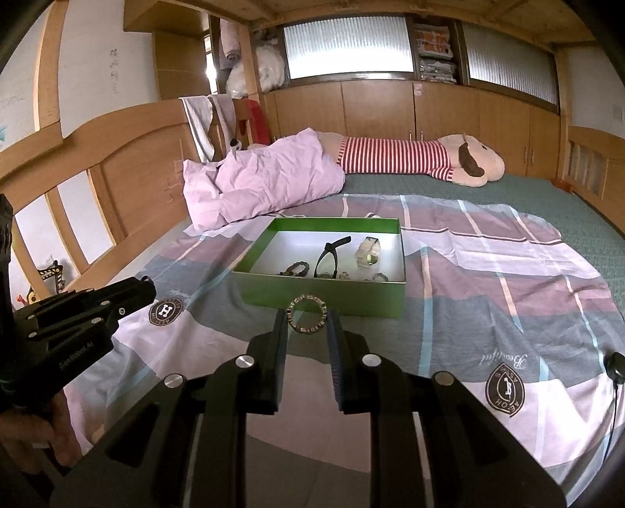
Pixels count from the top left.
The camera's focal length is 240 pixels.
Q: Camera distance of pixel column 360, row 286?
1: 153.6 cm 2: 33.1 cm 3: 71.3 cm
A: 2
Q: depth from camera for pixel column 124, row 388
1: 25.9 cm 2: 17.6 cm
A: 1
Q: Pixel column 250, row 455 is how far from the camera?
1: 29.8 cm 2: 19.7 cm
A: 2
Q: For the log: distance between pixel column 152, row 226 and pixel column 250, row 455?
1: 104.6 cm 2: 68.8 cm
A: 2
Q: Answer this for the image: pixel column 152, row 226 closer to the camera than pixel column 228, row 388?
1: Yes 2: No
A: 2
